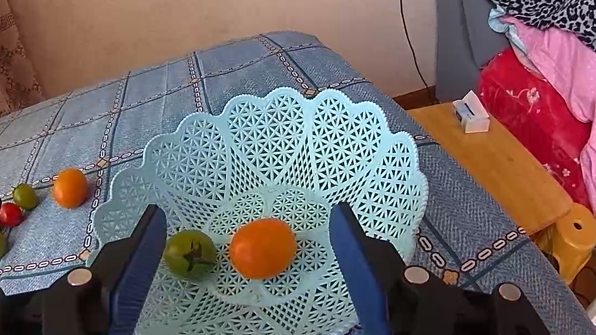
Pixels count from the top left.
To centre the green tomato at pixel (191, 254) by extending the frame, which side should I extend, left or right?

left

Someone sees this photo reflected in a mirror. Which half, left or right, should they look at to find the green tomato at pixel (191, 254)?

right

